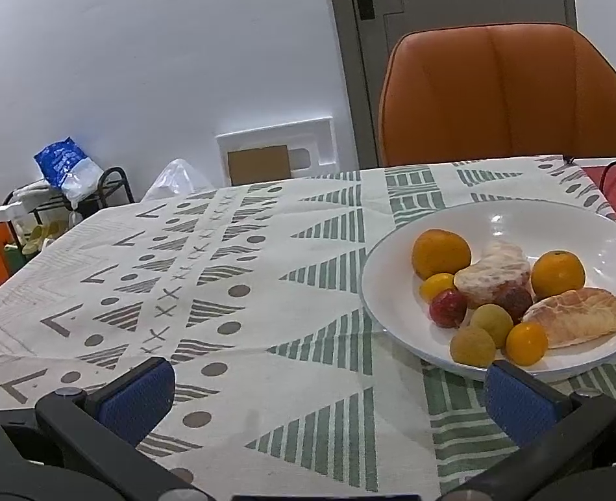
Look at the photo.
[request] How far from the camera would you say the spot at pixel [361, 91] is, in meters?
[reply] Estimated at 1.701 meters.
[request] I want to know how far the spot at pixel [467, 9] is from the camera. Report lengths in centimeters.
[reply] It's about 149.4 centimeters away.
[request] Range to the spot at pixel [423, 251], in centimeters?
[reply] That's 34.4 centimeters.
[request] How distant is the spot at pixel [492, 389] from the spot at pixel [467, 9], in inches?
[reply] Close to 67.5 inches.
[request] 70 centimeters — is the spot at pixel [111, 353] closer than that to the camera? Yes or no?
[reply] Yes.
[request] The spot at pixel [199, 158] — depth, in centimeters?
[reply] Approximately 191.7 centimeters.
